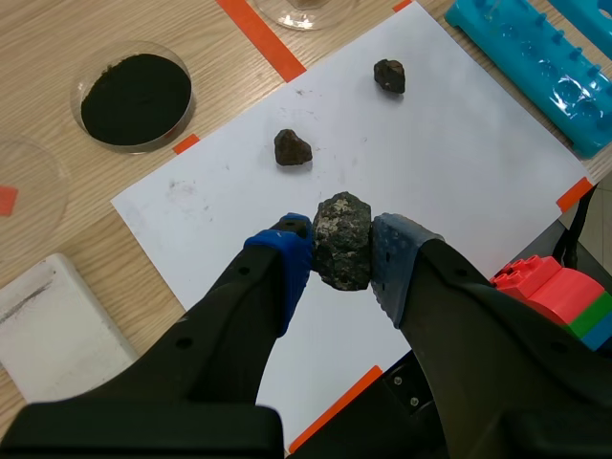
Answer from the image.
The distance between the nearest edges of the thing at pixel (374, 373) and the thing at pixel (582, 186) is 181 millimetres.
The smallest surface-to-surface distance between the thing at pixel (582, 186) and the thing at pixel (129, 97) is 283 millimetres.
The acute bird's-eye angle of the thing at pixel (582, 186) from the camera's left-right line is 41°.
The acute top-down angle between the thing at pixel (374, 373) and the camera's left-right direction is 40°.
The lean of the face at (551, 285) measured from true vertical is 36°.
